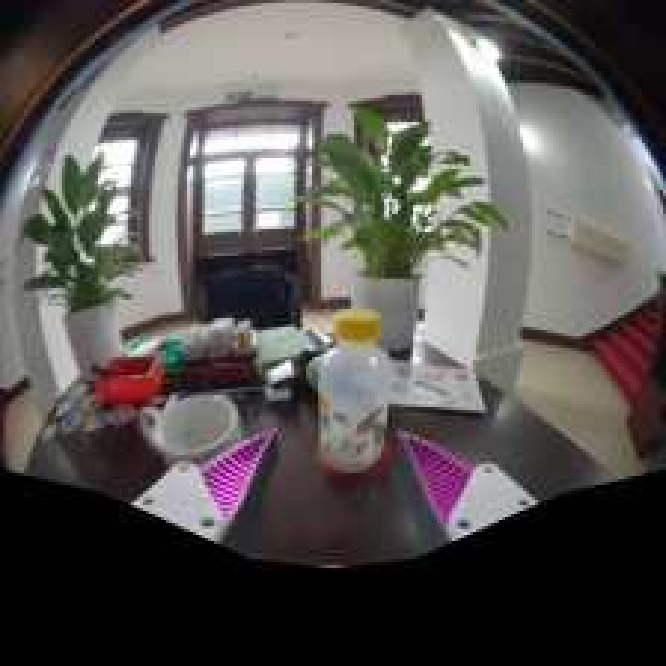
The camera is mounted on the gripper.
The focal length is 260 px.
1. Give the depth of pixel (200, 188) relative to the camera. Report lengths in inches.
The camera is 108 inches from pixel (200, 188).
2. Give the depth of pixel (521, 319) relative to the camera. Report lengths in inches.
The camera is 47 inches from pixel (521, 319).
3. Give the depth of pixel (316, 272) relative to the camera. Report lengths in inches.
The camera is 129 inches from pixel (316, 272).
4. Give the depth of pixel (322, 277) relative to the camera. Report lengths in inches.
The camera is 131 inches from pixel (322, 277).
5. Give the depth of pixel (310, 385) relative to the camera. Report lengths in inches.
The camera is 17 inches from pixel (310, 385).
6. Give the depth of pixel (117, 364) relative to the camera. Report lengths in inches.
The camera is 15 inches from pixel (117, 364).
